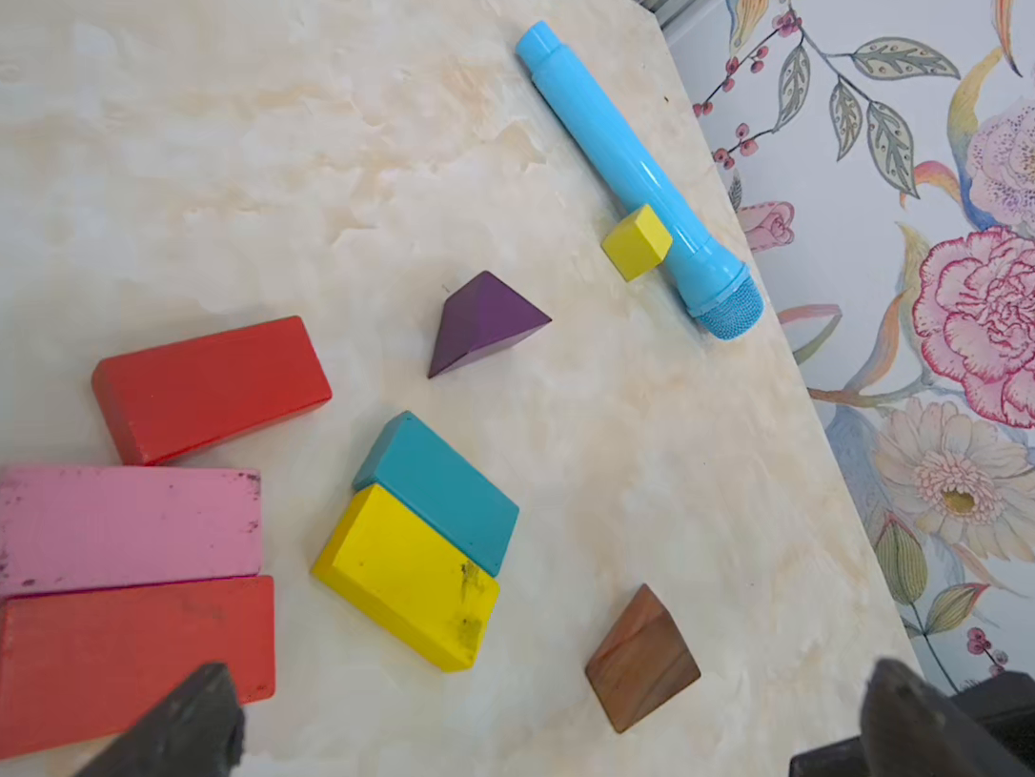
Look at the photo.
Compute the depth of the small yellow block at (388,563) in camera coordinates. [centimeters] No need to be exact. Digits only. 21
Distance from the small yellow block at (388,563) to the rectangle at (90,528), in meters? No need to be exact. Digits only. 0.08
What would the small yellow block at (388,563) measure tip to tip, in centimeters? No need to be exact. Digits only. 6
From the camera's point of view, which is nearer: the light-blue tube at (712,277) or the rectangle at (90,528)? rectangle
